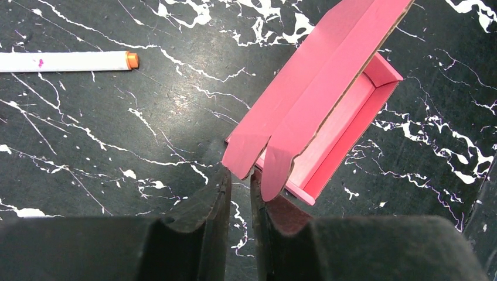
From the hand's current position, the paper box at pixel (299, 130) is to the right.
